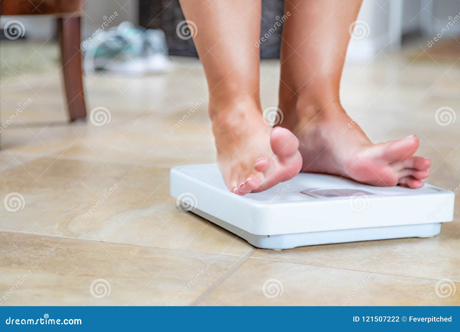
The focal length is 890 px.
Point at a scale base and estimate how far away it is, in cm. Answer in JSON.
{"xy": [326, 234], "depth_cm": 102.0}
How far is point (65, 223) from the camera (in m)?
1.094
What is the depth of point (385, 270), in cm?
95.6
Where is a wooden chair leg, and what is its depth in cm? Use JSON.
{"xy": [72, 65], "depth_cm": 180.4}
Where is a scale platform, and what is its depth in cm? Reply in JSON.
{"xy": [312, 207], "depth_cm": 99.6}
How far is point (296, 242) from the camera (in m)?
1.013
